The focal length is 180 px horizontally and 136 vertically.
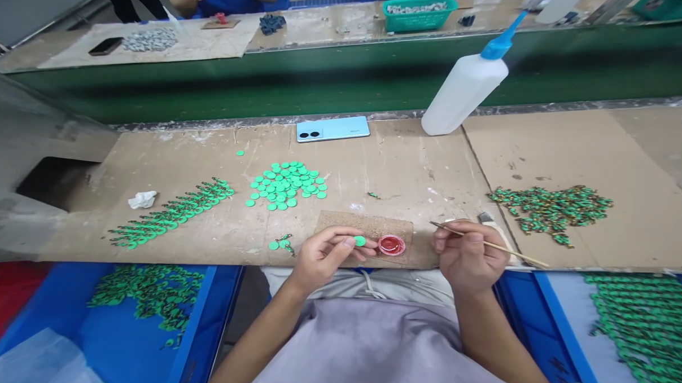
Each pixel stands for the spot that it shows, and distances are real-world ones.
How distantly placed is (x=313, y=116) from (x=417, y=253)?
0.437 m

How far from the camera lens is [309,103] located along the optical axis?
45.8 cm

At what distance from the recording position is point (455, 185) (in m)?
0.350

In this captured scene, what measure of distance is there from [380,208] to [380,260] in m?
0.112

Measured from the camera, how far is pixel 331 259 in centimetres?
22.1

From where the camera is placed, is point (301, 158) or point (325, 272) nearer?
point (325, 272)

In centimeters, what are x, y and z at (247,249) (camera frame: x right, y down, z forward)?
(-16.4, 13.5, 30.3)

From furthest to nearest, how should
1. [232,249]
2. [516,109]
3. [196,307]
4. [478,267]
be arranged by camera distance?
[516,109] > [196,307] > [232,249] > [478,267]

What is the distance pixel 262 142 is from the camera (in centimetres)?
39.8

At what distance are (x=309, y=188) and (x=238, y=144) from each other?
0.232m

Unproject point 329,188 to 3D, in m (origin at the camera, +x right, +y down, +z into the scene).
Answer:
(-0.023, -0.007, 0.350)

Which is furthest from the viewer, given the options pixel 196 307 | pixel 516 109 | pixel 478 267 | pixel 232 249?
pixel 516 109

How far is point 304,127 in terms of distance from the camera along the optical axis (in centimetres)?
40.6

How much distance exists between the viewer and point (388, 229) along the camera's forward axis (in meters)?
0.312

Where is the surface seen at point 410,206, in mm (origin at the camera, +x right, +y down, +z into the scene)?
(124, 35, 333)

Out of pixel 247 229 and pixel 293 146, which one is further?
pixel 293 146

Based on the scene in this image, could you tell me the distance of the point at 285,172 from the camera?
1.182 feet

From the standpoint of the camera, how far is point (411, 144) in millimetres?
391

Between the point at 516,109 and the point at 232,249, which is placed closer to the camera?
the point at 232,249

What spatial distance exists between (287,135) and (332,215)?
0.265m

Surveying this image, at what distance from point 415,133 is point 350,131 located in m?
0.140

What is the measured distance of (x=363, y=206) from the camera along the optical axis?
1.094 ft

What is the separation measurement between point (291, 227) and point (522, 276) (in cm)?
52.7
